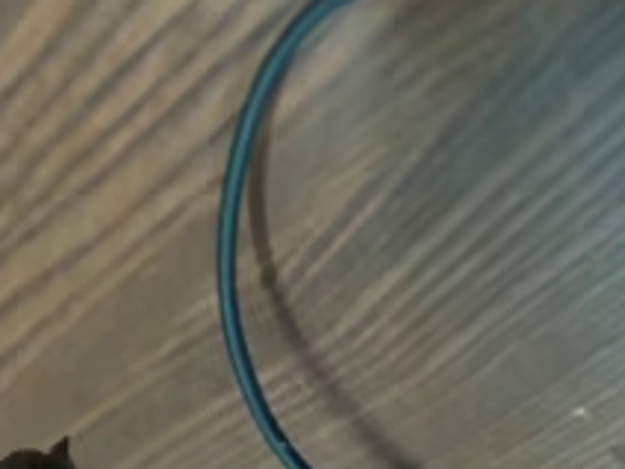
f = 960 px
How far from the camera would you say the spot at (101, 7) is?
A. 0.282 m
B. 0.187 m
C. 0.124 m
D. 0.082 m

B. 0.187 m

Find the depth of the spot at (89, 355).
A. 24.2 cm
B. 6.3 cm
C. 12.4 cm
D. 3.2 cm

A. 24.2 cm

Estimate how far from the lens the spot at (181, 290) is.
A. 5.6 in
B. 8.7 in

B. 8.7 in

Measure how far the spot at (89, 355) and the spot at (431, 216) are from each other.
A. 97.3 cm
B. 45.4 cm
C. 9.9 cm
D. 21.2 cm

C. 9.9 cm

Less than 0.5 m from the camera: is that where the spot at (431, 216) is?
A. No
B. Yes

B. Yes

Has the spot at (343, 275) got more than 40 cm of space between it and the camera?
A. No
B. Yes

A. No

